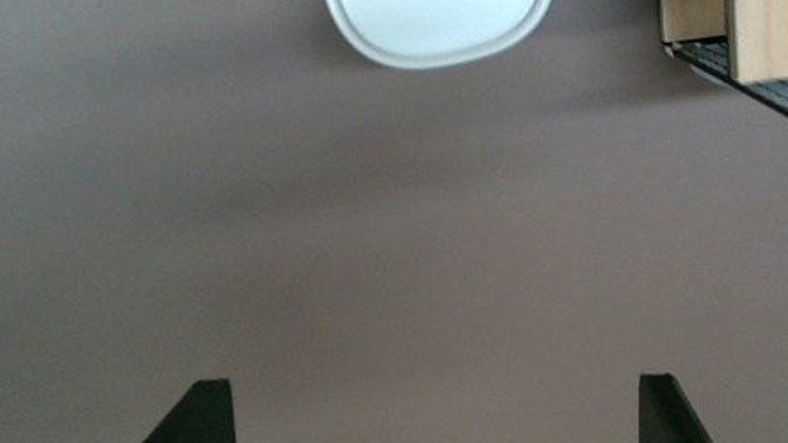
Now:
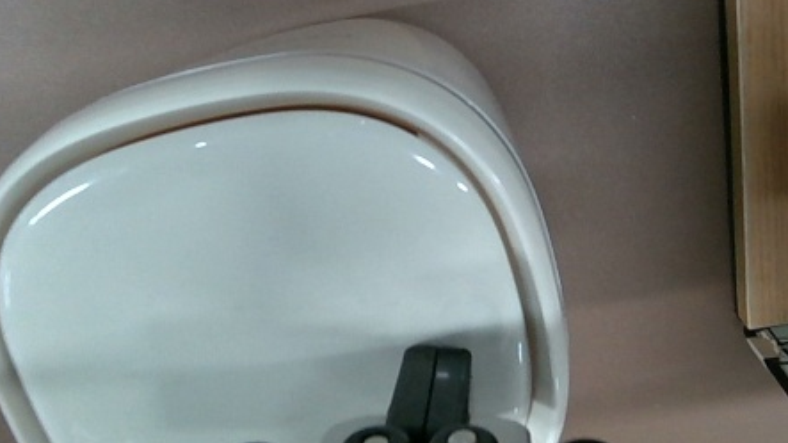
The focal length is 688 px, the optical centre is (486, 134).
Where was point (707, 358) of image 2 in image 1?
[644, 73]
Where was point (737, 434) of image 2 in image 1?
[664, 127]
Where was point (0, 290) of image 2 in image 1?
out of view
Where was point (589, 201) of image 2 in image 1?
out of view
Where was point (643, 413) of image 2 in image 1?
[606, 110]
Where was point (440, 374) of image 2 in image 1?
on the gripper
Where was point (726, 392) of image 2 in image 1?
[657, 97]
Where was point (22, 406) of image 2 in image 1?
out of view
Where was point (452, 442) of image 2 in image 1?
on the gripper
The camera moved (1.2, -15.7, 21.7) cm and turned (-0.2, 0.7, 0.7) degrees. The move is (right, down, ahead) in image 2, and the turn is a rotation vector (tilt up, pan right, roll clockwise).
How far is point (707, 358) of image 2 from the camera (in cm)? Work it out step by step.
Same point in image 1: (644, 73)
Lens distortion: small
Corrected for the turn = (644, 73) rotated by (0.2, -0.7, -0.7) degrees = (634, 69)
Parallax in y = 69 - 358 = -289 px
Pixels from centre = 69 - 134 = -65 px
Depth = (focal length · move down - pixels from centre · move ahead) / parallax = (688 · (-15.7) - (-65) · 21.7) / (-289) = (-10801.6 - (-1410.5)) / (-289) = -9391.1 / (-289) = 32.5 cm
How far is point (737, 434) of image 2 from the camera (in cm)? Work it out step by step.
Same point in image 1: (664, 127)
Lens distortion: small
Corrected for the turn = (664, 127) rotated by (0.2, -0.7, -0.7) degrees = (655, 123)
Parallax in y = 123 - 434 = -311 px
Pixels from centre = 123 - 134 = -11 px
Depth = (focal length · move down - pixels from centre · move ahead) / parallax = (688 · (-15.7) - (-11) · 21.7) / (-311) = (-10801.6 - (-238.7)) / (-311) = -10562.9 / (-311) = 34.0 cm
